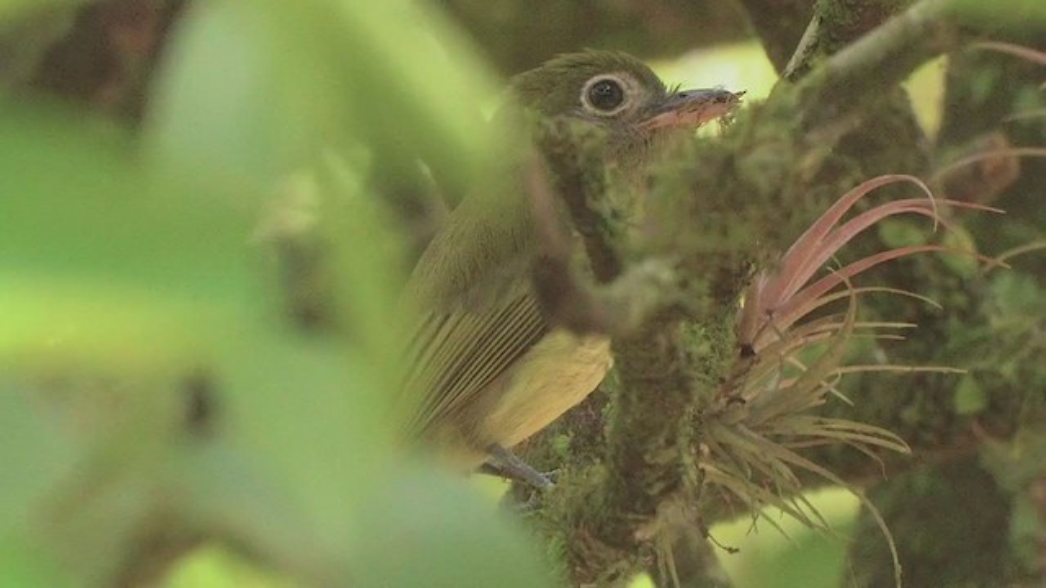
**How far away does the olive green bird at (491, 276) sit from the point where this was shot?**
427 mm.

